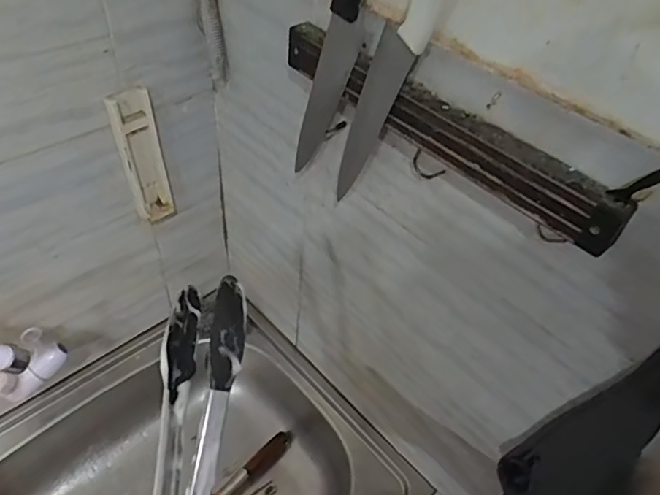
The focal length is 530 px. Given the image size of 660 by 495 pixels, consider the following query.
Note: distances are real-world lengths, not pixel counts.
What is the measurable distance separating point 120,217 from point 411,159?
427 millimetres

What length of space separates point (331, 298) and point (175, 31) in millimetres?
381

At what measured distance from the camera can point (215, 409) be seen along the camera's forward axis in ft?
1.238

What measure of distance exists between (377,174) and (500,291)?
0.543ft

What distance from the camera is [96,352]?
0.812 m

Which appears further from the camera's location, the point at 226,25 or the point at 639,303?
the point at 226,25

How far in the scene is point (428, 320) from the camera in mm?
586

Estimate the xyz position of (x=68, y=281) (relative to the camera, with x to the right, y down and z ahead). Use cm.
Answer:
(-35.4, 4.6, 71.3)

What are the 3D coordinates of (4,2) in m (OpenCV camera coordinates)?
(-0.293, -0.220, 0.475)

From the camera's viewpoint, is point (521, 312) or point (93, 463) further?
point (93, 463)

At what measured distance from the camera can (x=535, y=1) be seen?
342 millimetres

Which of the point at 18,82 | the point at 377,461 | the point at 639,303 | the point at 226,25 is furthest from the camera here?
the point at 377,461

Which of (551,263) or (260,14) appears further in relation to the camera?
(260,14)

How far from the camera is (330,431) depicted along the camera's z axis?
2.691 feet

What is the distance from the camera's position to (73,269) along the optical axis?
709 millimetres

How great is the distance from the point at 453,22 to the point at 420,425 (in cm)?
49.9

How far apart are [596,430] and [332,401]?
0.438 metres

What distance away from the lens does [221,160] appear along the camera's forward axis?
76.9 cm

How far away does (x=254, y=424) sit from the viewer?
0.919 m

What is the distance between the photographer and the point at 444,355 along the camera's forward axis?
597 millimetres

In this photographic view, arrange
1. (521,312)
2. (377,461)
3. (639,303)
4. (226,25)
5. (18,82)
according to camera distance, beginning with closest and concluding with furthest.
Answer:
1. (639,303)
2. (521,312)
3. (18,82)
4. (226,25)
5. (377,461)

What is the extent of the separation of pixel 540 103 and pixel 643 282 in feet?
0.478

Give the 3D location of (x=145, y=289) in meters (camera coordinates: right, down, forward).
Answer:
(-0.287, 0.065, 0.821)
